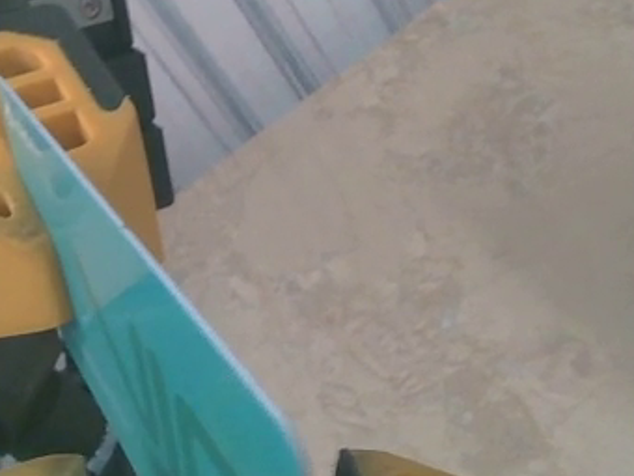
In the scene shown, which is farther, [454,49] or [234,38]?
[234,38]

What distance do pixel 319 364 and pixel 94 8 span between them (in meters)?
0.321

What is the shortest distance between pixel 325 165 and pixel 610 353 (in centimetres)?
29.5

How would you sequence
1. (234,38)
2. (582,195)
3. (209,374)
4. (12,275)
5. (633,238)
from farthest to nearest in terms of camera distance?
(234,38) → (582,195) → (633,238) → (12,275) → (209,374)

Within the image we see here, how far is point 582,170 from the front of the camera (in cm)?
46.9

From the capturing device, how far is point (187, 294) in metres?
0.591

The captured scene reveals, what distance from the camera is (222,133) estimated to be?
0.769 meters

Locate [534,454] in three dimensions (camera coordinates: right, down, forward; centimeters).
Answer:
(10.0, 10.1, 36.2)

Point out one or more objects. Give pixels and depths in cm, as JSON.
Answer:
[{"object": "card", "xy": [178, 394], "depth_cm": 7.7}]

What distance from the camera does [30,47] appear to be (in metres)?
0.140

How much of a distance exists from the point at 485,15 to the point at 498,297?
0.311 m

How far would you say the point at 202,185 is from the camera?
0.700 metres

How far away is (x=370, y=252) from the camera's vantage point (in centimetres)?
51.5

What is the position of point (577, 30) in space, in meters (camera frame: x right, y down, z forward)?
(0.189, -0.153, 0.568)

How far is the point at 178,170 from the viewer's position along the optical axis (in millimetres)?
774

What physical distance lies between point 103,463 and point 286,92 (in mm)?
434

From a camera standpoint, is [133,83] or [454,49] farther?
[454,49]

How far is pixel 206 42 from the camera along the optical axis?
71.5cm
